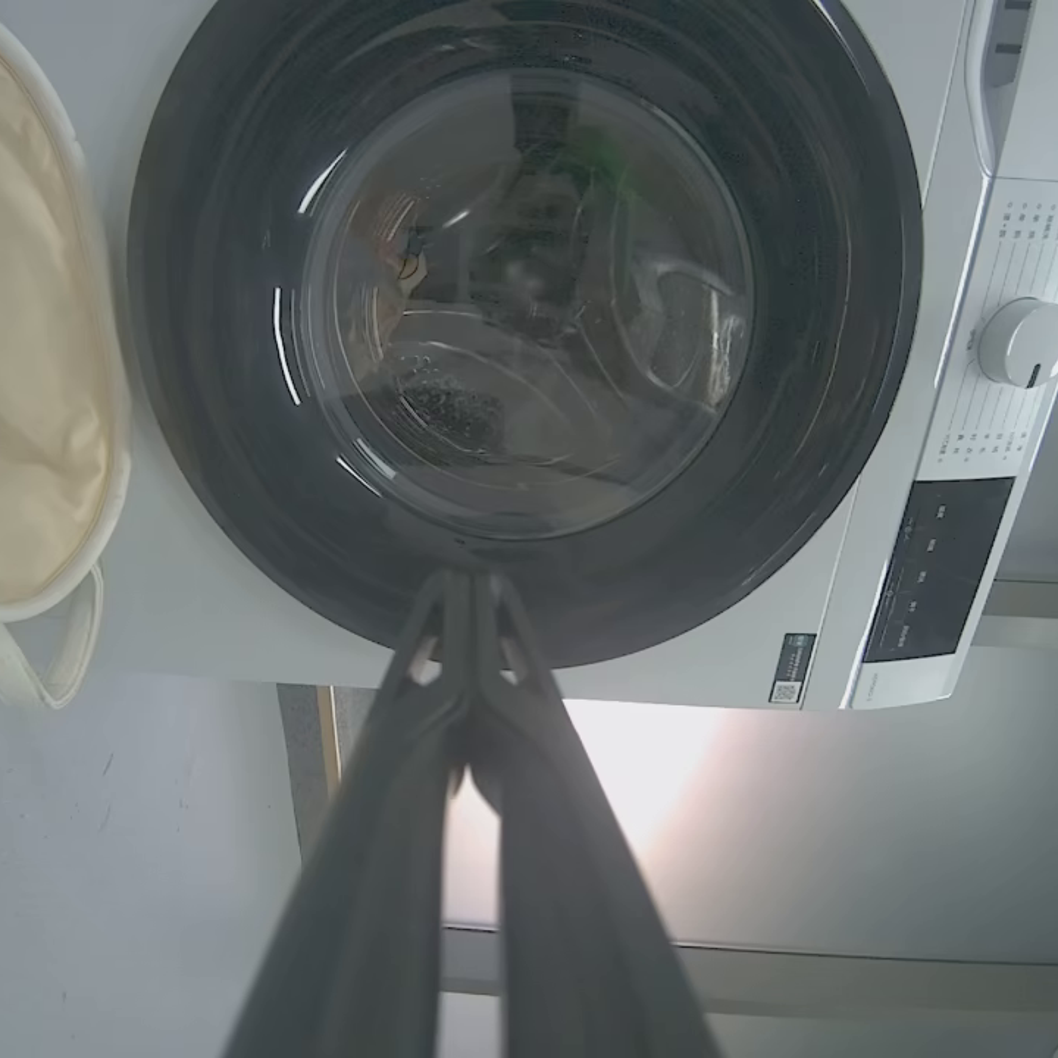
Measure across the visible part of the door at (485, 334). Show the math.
True size ~ 48.3 cm
Edge pixels: (130, 334), (911, 334)
Apparent size = 911 - 130 = 781 px
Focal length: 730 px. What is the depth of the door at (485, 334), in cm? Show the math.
Depth = focal length * true size / apparent size = 730 * 48.3 / 781 = 45.1 cm
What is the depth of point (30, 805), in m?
0.77
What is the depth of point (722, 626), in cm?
55.4
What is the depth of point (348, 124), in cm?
44.1
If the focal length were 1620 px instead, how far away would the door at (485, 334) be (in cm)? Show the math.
Depth = focal length * true size / apparent size = 1620 * 48.3 / 781 = 100.2 cm
